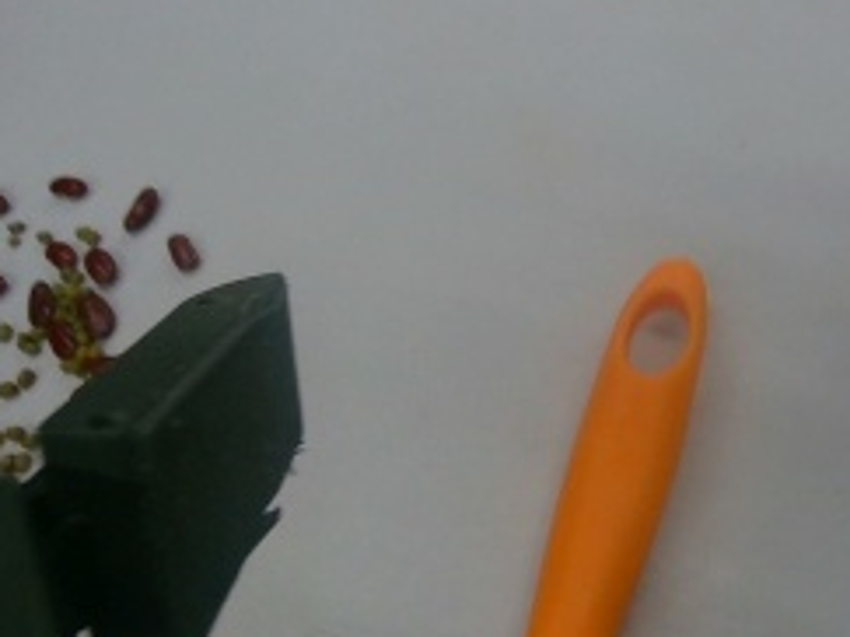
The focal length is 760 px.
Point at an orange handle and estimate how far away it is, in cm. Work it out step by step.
Pixel: (631, 439)
Endpoints: (563, 490), (663, 510)
Size in pixels = √((663 - 563)² + (510 - 490)²) = 102 px
True size ≈ 2.3 cm
Distance from the camera = focal length × true size / size in pixels = 760 × 2.3 / 102 = 17.1 cm
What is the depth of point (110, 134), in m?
0.278
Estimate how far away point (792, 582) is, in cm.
16.9
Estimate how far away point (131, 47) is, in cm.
30.3
